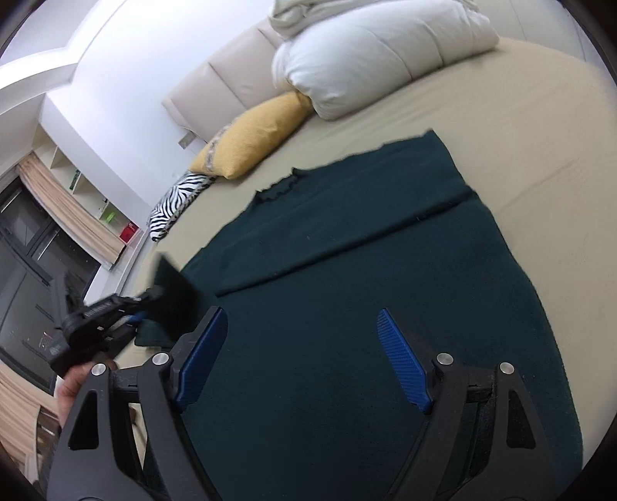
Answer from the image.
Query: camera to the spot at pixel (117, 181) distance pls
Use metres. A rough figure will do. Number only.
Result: 1.70
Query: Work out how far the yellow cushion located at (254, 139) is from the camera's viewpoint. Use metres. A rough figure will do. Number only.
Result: 0.60
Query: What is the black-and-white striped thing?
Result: A zebra-patterned cushion
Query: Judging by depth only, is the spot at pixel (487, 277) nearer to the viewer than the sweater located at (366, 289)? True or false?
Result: true
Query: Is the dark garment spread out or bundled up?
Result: Mostly spread out
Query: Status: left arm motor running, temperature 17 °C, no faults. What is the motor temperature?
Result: 17 °C
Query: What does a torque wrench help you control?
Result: How tightly a bolt is fastened
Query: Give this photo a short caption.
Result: Robot grippers handling clothing on a bed
